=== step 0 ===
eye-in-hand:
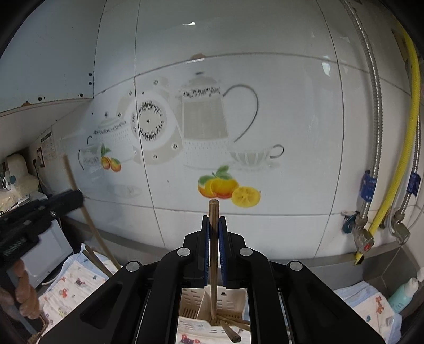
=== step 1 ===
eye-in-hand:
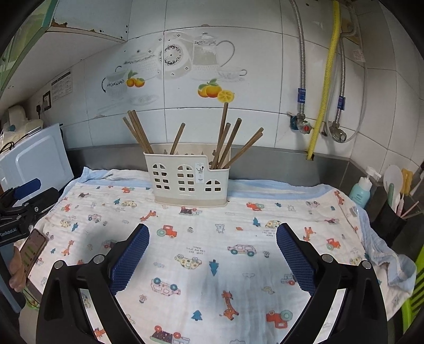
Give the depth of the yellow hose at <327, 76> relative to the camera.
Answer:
Roughly 28.3 cm from the viewpoint.
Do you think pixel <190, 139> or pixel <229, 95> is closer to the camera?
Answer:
Pixel <229, 95> sits closer.
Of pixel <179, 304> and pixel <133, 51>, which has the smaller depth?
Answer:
Should be pixel <179, 304>.
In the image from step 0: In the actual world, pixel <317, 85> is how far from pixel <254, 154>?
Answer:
roughly 14.4 cm
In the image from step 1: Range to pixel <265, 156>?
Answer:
The camera is 46.0 cm from pixel <265, 156>.
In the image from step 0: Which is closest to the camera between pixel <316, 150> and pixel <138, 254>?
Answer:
I'd say pixel <316, 150>.
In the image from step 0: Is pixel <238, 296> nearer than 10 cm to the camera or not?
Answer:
No
